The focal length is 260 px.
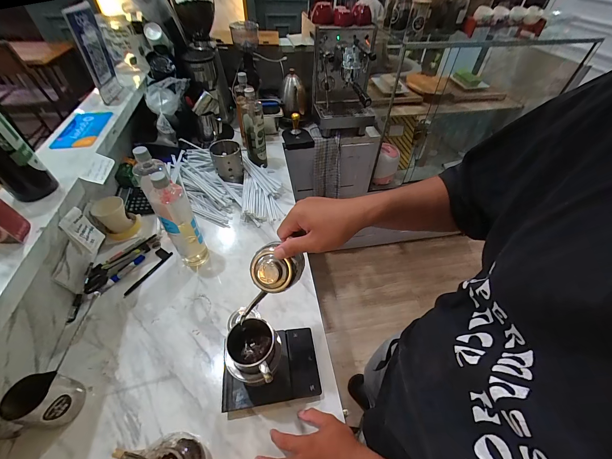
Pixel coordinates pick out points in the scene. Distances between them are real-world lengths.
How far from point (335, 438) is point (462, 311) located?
0.982 feet

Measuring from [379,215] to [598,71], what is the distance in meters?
1.540

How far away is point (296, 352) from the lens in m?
0.541

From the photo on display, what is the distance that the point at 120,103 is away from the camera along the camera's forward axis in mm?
787

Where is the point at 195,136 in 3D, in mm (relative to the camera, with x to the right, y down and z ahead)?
(-461, -388, 1091)

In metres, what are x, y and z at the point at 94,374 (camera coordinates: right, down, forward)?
(-0.420, 0.288, 0.520)

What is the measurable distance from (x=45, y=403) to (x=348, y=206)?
1.891ft

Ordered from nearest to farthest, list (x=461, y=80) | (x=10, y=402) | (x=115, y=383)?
(x=10, y=402), (x=115, y=383), (x=461, y=80)

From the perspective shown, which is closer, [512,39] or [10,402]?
[10,402]

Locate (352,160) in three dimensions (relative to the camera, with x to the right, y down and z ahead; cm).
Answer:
(22.4, -33.4, 126.7)

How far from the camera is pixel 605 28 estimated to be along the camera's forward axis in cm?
105.1

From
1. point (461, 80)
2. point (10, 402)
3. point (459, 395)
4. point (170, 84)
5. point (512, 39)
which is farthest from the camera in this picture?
point (461, 80)

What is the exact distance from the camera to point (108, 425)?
1.518 ft

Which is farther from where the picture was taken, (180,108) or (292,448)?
(180,108)

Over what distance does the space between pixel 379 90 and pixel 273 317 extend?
138.3 centimetres

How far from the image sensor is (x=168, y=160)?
3.084 ft

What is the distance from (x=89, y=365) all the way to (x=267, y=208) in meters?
0.557

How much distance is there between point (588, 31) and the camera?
1063 mm

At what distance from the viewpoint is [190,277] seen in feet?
2.210

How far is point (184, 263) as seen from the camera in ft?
2.277

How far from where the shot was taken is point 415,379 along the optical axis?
341 millimetres

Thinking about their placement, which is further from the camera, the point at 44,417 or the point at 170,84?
the point at 170,84

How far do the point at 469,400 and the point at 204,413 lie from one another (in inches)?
17.59
